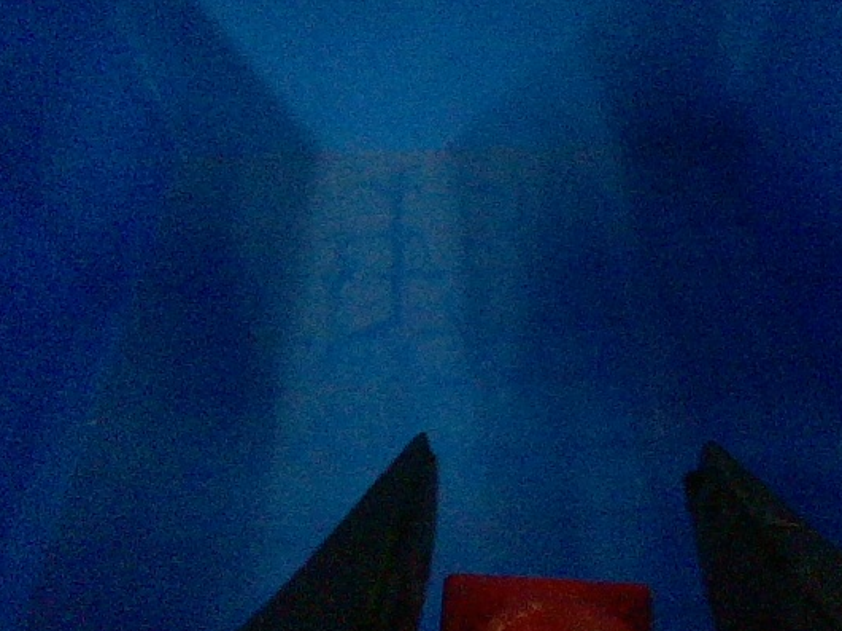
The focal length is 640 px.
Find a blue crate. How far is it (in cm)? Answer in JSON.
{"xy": [459, 154], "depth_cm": 35.9}
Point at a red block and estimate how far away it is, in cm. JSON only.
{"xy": [544, 627], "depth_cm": 7.8}
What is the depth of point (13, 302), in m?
0.22
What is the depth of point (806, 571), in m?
0.07
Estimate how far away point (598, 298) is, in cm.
30.5
